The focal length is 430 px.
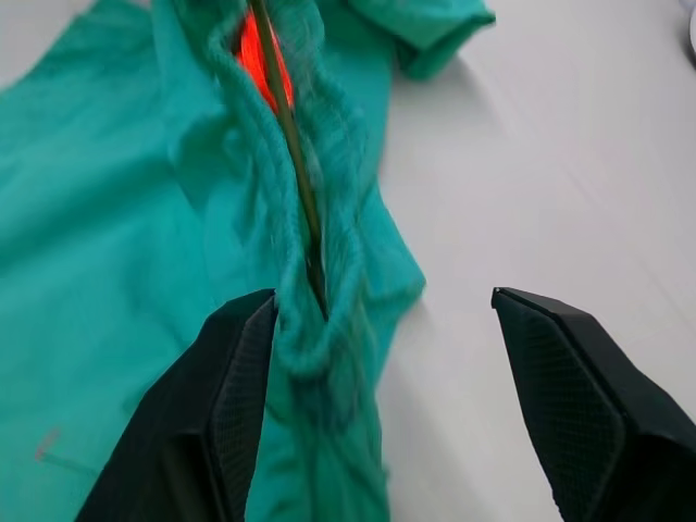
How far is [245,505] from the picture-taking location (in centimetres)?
7.3

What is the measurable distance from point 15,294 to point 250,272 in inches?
3.93

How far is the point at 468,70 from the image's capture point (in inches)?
13.32

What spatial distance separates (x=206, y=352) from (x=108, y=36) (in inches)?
9.49

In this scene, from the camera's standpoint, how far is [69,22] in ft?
0.779

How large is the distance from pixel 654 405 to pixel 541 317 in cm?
2.4

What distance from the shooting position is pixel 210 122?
18.3 cm

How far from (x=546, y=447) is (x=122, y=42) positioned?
10.80 inches

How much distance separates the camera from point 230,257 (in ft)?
0.554

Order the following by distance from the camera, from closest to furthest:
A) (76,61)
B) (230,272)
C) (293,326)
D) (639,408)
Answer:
(639,408)
(293,326)
(230,272)
(76,61)

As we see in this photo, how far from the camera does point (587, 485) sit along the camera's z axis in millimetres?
67

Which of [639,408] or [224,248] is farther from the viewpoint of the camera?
[224,248]

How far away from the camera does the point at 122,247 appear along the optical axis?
18.7 centimetres

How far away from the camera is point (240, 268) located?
0.536 feet

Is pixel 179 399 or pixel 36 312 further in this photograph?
pixel 36 312

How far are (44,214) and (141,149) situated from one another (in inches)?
2.01

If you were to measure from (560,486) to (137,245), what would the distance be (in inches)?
7.01

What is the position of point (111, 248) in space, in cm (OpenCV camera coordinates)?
(-10.1, -0.5, 18.6)

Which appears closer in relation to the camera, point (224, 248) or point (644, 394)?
point (644, 394)

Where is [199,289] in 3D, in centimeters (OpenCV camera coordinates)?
(-5.7, 1.2, 17.3)

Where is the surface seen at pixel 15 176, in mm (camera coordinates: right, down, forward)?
(-148, -38, 193)

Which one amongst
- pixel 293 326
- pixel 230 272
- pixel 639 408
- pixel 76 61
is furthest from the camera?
pixel 76 61

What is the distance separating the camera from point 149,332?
0.170m
